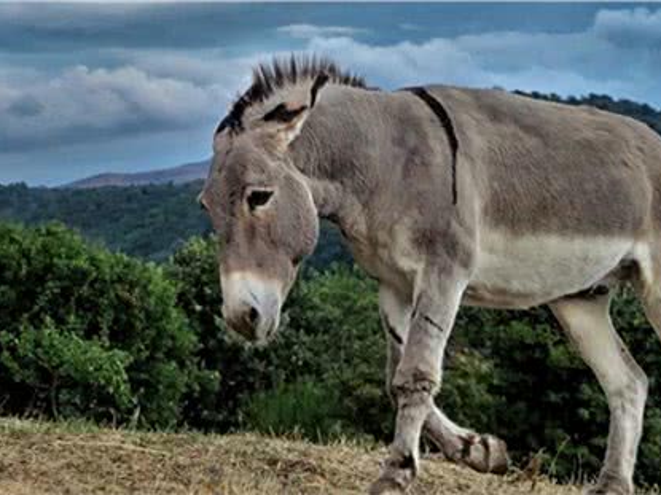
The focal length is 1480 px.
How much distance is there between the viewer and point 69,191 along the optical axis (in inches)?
2666

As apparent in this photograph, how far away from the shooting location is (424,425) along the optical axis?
9093mm

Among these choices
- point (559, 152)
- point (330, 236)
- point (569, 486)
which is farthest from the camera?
point (330, 236)

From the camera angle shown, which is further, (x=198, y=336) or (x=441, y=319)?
(x=198, y=336)

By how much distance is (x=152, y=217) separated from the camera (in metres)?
59.6

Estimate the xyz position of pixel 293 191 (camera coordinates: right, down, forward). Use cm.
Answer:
(-20, -30, 802)

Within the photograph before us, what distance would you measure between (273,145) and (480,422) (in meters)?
18.8

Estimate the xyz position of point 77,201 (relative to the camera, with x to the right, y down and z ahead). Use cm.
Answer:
(-1120, -205, 6594)

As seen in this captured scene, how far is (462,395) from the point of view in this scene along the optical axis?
87.0 ft

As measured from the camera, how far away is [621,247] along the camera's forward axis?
31.4 feet

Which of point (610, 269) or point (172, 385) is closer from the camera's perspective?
point (610, 269)

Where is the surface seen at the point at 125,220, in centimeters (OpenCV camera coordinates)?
(-851, -112, 6166)

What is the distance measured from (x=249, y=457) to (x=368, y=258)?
265cm

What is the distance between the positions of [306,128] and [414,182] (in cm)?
69

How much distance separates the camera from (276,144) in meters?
8.12

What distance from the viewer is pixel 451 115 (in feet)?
29.1

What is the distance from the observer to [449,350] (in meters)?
29.5

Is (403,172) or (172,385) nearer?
(403,172)

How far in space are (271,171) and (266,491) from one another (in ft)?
7.56

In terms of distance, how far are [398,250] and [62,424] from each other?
468cm

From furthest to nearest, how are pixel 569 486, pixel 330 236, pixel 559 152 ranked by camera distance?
pixel 330 236 → pixel 569 486 → pixel 559 152

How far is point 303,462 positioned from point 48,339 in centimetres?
1230

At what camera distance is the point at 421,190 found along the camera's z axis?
8.35m
